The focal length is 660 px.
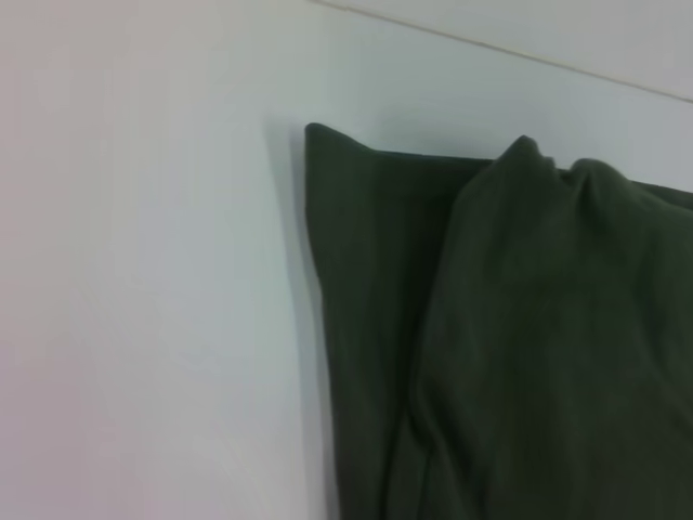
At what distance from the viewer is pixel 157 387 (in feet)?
0.688

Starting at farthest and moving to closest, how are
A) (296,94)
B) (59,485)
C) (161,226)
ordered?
(296,94) > (161,226) > (59,485)

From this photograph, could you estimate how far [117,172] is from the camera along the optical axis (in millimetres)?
232

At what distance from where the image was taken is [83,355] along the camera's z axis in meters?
0.205

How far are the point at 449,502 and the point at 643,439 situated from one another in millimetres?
92

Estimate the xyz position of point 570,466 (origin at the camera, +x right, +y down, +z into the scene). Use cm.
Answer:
(8.4, 7.4, 24.2)

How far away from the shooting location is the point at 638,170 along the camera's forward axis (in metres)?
0.340

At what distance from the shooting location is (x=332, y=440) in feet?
0.741

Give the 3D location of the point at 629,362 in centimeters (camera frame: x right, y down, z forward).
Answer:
(11.9, 4.0, 27.2)

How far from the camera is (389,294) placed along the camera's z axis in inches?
9.84

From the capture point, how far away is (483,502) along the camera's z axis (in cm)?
22.9

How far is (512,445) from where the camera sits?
0.239 metres

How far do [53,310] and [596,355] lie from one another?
0.201 metres

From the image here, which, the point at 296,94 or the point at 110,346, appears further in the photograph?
the point at 296,94

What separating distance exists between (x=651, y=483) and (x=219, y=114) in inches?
8.60

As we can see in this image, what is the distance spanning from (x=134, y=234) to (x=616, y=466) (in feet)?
0.640

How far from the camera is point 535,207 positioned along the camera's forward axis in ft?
0.864

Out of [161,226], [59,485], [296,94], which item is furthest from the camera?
[296,94]

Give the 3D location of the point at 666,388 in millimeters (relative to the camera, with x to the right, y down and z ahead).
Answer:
(136, 52, 277)

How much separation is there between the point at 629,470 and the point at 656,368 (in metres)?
0.049

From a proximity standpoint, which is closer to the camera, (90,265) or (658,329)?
(90,265)

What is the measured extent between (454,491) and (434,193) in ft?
0.387
